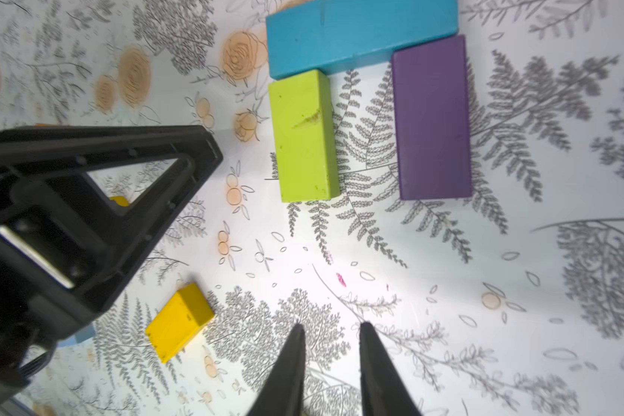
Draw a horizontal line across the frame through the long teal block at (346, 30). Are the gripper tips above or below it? below
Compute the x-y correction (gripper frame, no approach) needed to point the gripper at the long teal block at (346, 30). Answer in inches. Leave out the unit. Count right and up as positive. (+0.3, +3.9)
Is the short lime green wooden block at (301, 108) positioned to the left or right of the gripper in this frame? left
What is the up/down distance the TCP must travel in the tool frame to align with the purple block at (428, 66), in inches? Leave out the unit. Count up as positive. +3.4
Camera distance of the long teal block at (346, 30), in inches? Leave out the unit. 4.4
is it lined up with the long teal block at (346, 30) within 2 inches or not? nope
